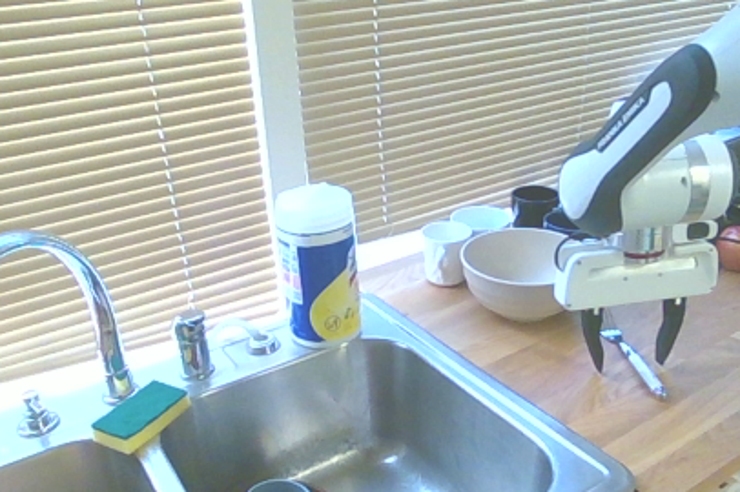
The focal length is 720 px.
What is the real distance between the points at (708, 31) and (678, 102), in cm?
6.0
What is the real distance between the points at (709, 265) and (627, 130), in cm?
32.4
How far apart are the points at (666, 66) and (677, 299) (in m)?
0.40
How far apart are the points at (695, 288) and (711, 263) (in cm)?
3.7
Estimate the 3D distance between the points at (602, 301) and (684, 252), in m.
0.11
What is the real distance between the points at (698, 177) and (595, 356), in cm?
29.2
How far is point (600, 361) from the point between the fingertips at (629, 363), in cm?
4.8
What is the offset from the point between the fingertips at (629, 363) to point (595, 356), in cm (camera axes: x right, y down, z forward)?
-5.1, -1.3, -1.9
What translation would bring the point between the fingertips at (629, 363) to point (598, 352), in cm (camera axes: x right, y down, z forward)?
-4.8, -1.8, -2.3
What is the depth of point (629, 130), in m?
0.64
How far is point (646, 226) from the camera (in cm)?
73.7
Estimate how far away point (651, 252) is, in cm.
84.6
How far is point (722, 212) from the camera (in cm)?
73.3
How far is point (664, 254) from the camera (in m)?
0.86
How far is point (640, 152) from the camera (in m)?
0.63
